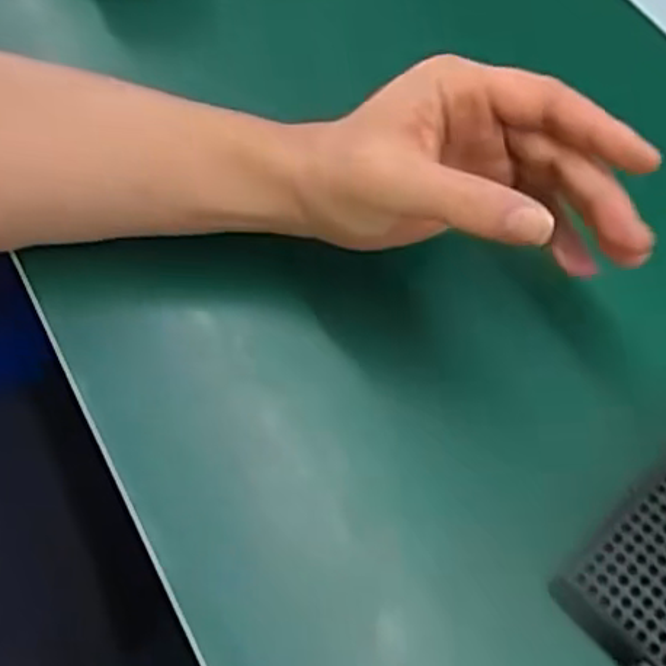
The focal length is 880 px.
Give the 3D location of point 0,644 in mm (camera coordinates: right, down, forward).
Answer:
(-195, 183, 529)

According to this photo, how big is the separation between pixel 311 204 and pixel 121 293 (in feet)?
0.454

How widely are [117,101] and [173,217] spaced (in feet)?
0.192

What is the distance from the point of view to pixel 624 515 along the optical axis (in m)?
0.370

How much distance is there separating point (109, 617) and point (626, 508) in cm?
31.4

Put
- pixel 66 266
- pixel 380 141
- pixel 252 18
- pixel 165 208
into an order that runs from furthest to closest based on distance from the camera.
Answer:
1. pixel 252 18
2. pixel 66 266
3. pixel 165 208
4. pixel 380 141

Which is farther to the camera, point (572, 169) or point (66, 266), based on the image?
point (66, 266)

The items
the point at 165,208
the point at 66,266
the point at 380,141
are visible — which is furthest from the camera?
the point at 66,266

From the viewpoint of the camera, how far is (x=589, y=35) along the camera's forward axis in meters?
0.581

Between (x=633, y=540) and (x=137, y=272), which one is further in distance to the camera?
(x=137, y=272)

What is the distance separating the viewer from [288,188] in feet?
1.223

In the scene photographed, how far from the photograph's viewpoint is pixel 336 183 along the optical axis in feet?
1.172

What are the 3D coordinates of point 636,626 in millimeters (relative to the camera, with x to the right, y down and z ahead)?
(118, 114, 349)

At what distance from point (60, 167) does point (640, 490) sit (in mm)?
294

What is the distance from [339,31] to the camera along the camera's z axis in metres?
0.676

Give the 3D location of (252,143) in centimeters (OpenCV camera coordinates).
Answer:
(-3.5, -8.3, 38.1)

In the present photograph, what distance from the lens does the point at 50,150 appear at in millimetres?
402

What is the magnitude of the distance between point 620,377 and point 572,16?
0.916 feet

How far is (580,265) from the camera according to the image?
392 mm

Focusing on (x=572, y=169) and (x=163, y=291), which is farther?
(x=163, y=291)

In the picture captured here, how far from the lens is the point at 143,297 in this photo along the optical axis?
460 mm

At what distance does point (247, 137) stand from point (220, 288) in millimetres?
102

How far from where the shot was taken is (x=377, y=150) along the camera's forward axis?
347 millimetres
